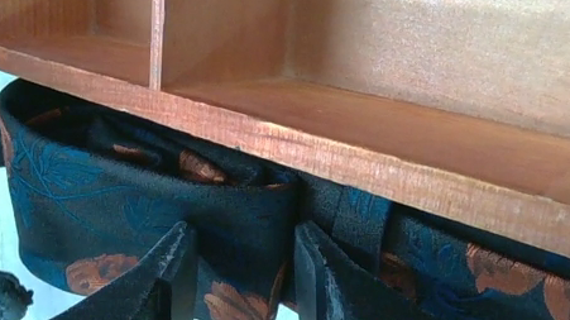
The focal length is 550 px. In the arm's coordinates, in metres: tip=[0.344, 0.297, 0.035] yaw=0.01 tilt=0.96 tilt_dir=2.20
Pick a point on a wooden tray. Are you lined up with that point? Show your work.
Wooden tray: at (396, 23)
Spot straight below the gripper: (246, 230)
Error right in the image ≈ 0.037 m
Error up in the image ≈ 0.054 m
Image right, in the arm's axes = (cos(yaw), sin(yaw)) = (cos(0.01), sin(0.01)) = (1.000, 0.010)
Image up, in the arm's axes = (-sin(yaw), cos(yaw)) = (-0.010, 1.000)
Move = error right × image right + error up × image up = 0.037 × (1.000, 0.010) + 0.054 × (-0.010, 1.000) = (0.036, 0.054) m
Target = tip + move = (0.344, 0.297) + (0.036, 0.054) = (0.380, 0.351) m
Distance to move = √(0.036² + 0.054²) = 0.065 m
Lined up (within 0.02 m)? 0.065 ≥ 0.02, so no
